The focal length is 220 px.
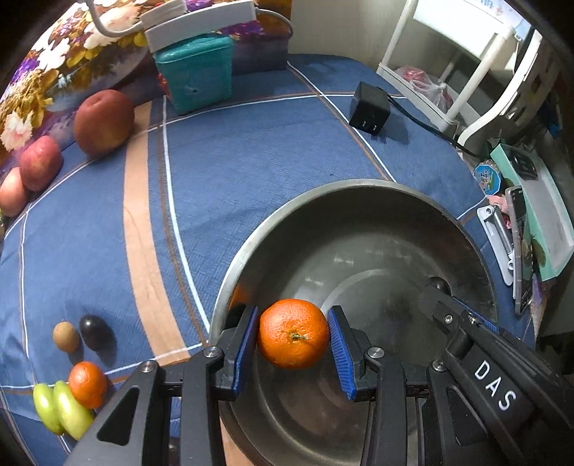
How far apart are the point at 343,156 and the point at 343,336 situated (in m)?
0.171

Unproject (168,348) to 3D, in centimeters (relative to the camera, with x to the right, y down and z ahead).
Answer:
(-8.1, 6.4, 12.1)

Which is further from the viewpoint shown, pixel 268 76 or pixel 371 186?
pixel 268 76

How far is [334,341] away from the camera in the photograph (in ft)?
0.308

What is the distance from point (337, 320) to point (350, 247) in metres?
0.077

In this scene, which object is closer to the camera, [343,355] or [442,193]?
[343,355]

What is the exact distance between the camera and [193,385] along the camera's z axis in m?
0.055

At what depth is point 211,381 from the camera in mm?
62

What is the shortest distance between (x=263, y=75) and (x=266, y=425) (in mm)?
390

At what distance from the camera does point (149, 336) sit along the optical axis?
0.396 feet

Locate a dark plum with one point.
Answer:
[94, 332]

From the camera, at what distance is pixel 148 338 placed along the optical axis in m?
0.120

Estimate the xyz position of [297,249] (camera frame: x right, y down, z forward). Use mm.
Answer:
(5, -2, 144)

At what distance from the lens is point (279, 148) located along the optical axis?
18.7 cm

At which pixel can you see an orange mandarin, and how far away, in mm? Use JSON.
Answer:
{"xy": [293, 333], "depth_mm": 97}

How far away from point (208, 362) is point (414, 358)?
0.508 ft

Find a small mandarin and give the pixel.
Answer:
(87,384)

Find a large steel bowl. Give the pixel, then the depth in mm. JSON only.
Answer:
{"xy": [359, 186], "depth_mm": 145}

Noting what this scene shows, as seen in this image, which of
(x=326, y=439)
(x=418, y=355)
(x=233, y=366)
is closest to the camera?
(x=233, y=366)

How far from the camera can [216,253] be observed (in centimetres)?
14.7

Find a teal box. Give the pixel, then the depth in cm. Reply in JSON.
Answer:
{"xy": [196, 77], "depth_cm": 15.8}

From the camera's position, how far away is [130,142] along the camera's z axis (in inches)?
6.71

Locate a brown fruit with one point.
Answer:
(65, 336)
